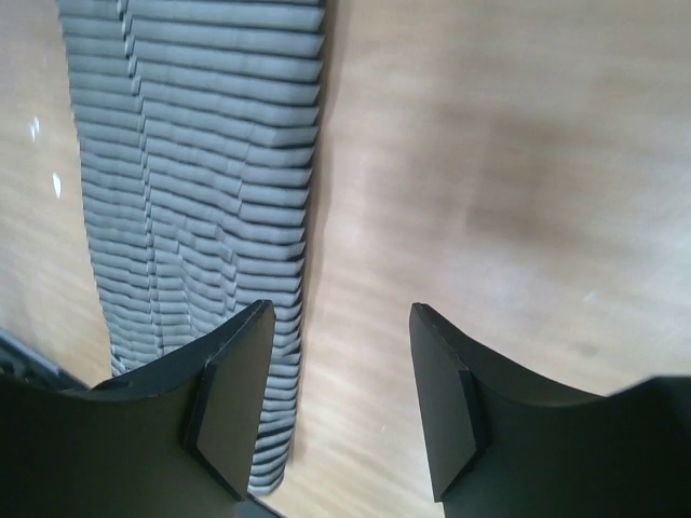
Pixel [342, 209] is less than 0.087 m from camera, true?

no

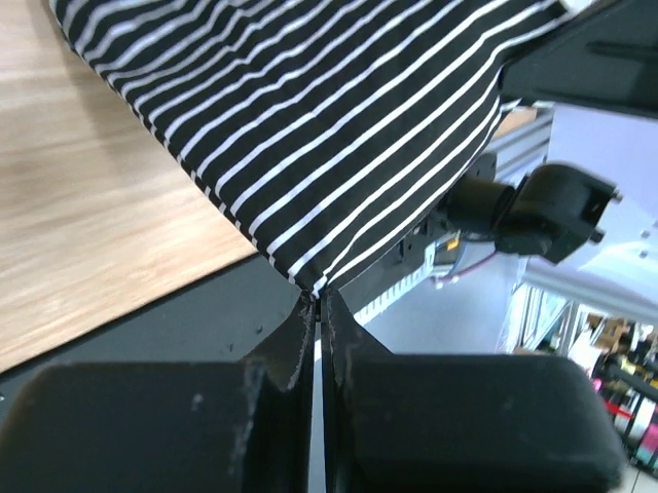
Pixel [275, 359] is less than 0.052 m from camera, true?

no

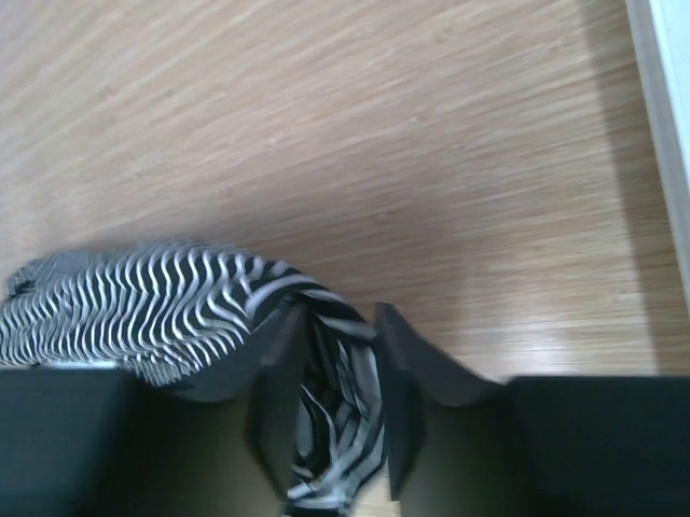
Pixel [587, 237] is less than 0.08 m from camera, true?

no

